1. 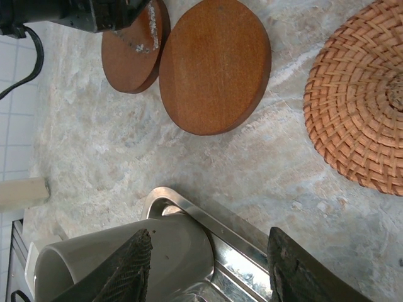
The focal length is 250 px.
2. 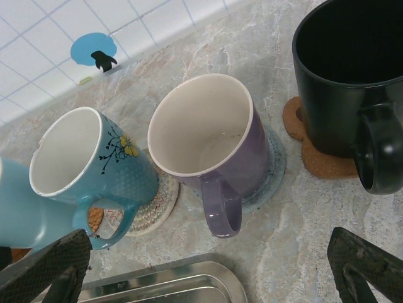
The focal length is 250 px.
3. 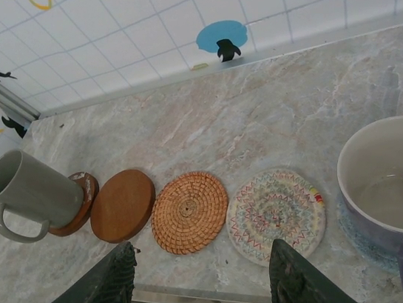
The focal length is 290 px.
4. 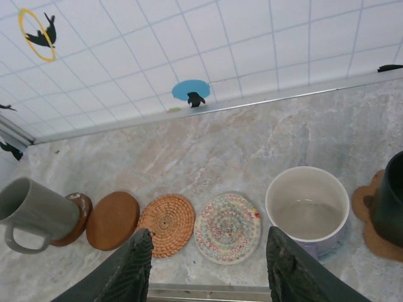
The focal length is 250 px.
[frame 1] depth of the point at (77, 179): 379 millimeters.
